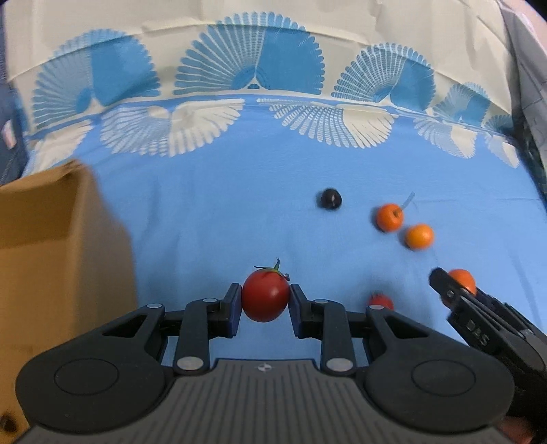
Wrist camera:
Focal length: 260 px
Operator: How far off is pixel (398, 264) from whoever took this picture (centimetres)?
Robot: roughly 28.5 centimetres
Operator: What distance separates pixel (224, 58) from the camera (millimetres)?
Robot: roughly 346 millimetres
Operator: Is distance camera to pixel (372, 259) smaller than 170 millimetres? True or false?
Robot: false
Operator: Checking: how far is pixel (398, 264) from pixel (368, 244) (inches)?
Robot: roughly 1.9 inches
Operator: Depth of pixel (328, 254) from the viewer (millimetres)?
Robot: roughly 283 millimetres
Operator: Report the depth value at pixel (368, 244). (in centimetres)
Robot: roughly 29.6 centimetres
